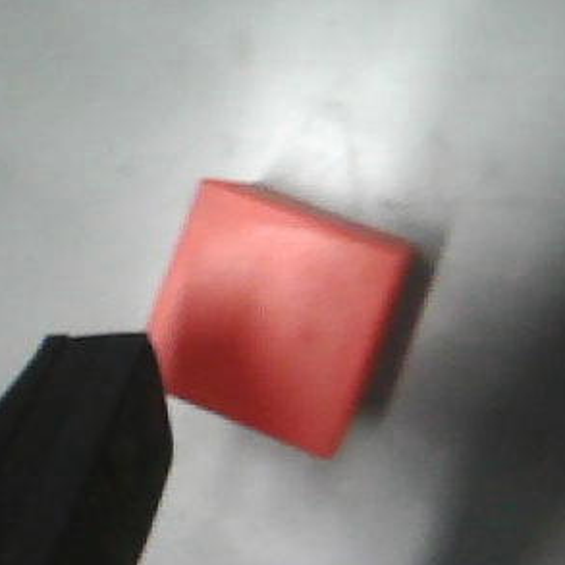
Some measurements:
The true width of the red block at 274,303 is 37 mm.
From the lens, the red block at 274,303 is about 155 mm away.
